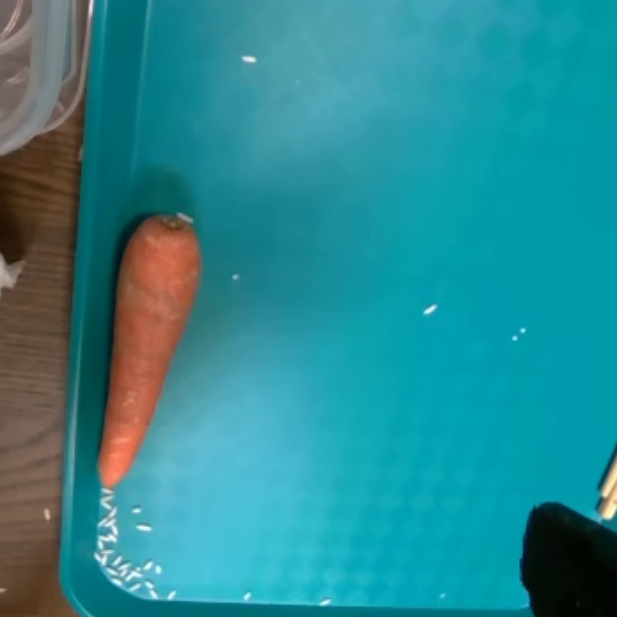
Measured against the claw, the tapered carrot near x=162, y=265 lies left.
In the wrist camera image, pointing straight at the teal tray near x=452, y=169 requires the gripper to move up.
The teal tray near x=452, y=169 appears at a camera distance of 0.23 m.
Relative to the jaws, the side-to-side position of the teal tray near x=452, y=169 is 0.08 m to the right.
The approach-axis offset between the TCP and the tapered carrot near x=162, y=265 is 0.12 m.
